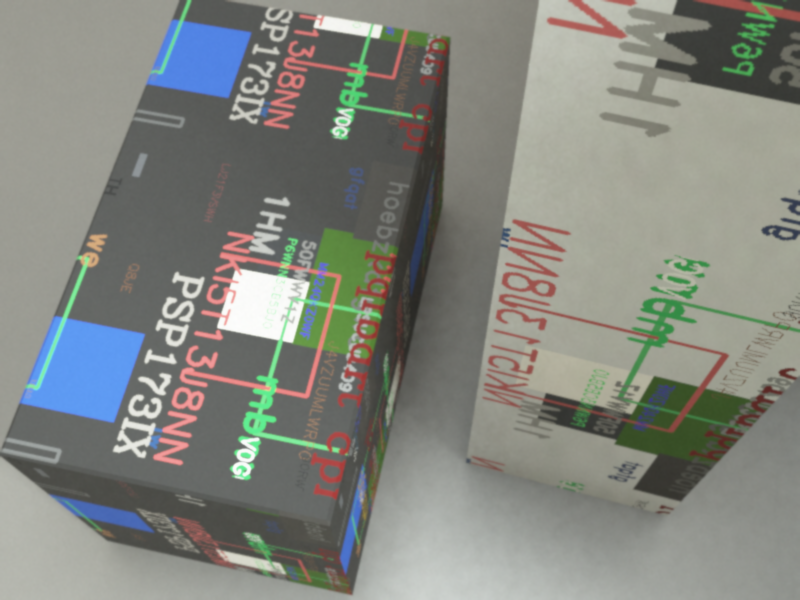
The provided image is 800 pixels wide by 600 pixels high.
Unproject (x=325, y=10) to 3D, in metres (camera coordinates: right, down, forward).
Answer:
(-0.025, -0.096, 0.337)

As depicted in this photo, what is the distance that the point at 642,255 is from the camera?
0.498 ft

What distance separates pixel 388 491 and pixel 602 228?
0.451 feet

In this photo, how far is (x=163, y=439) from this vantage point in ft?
0.635

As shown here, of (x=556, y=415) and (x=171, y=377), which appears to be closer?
(x=171, y=377)

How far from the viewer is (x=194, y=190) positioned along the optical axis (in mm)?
217

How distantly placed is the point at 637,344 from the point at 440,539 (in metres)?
0.104

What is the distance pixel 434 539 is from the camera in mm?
262

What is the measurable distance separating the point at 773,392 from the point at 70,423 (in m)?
0.131

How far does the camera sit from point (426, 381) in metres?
0.280

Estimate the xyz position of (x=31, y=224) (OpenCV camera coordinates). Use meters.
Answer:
(-0.110, -0.022, 0.304)

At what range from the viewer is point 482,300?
0.291 m

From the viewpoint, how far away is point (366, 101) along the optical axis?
0.744 feet

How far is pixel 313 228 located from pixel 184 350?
0.037 meters

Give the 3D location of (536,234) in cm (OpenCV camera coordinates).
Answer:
(2.1, -1.0, 15.5)

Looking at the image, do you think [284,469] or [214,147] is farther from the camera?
[214,147]

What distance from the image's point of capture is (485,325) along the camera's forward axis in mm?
287

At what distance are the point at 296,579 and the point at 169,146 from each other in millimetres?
109

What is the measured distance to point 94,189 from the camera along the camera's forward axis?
30.8 centimetres

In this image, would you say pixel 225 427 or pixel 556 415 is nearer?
pixel 225 427

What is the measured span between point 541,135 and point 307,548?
114mm
